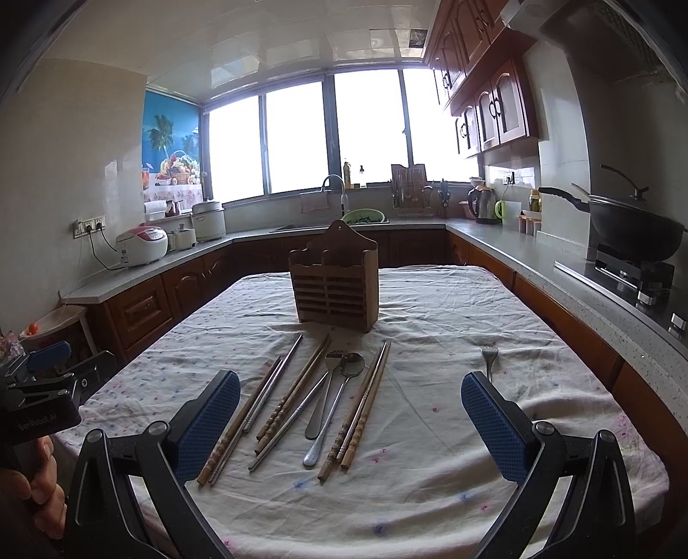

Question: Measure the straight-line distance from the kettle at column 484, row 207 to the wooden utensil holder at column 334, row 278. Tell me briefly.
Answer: Around 144.7 centimetres, point to point.

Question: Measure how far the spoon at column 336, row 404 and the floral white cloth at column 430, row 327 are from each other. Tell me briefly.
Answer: Around 23.1 centimetres, point to point.

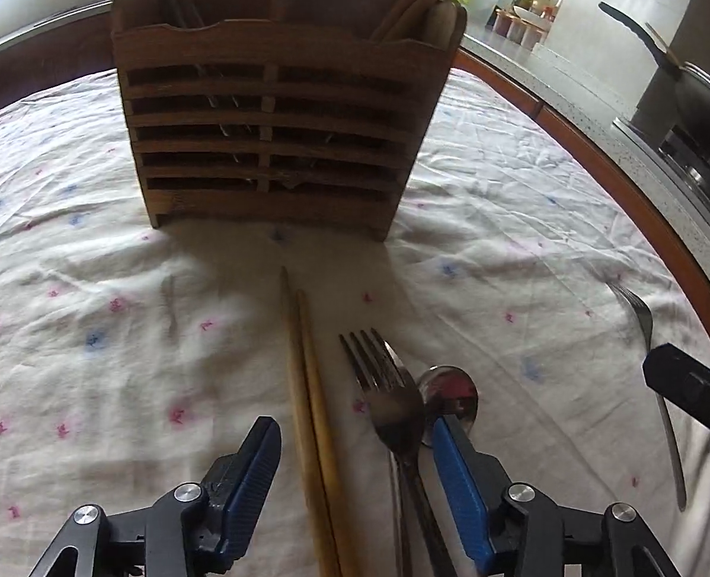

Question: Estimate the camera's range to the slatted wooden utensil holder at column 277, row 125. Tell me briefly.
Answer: Around 15.3 centimetres.

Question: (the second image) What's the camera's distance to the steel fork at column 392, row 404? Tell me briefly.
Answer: 13.8 centimetres, roughly.

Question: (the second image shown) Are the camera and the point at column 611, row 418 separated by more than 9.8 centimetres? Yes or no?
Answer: Yes

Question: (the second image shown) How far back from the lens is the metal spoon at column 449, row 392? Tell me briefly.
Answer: Depth: 14.2 centimetres.

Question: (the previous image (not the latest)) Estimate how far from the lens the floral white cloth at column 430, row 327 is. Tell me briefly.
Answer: Roughly 44.3 centimetres.

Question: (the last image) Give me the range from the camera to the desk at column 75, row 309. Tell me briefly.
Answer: 14.3 centimetres or so.

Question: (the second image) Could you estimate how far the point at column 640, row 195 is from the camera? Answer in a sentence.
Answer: The depth is 37.1 centimetres.

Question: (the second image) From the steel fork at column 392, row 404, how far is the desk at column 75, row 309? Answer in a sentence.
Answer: It's about 15.8 centimetres.

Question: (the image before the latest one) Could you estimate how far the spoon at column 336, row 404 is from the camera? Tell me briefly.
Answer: Roughly 28.8 centimetres.

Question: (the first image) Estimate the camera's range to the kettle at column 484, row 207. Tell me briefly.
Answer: Approximately 146.1 centimetres.

